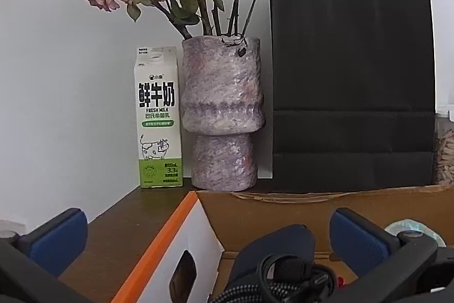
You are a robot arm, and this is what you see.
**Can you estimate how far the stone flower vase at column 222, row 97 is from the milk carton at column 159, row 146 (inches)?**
5.5

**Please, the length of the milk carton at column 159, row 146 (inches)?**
9.2

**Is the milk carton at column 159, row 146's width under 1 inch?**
No

